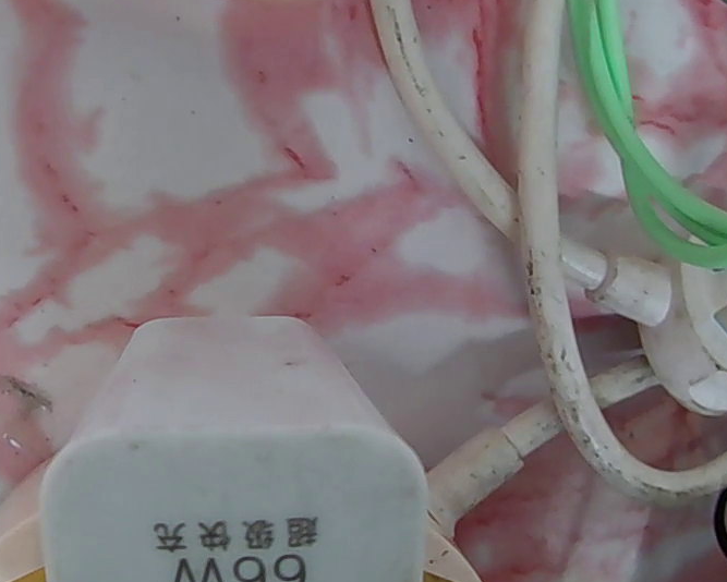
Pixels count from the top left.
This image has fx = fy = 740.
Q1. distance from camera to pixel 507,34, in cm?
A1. 13

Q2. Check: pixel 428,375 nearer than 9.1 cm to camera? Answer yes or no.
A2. no

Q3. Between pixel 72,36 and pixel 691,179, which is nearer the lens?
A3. pixel 72,36

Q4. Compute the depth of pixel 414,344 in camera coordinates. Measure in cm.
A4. 14

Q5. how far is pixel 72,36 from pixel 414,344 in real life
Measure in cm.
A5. 8

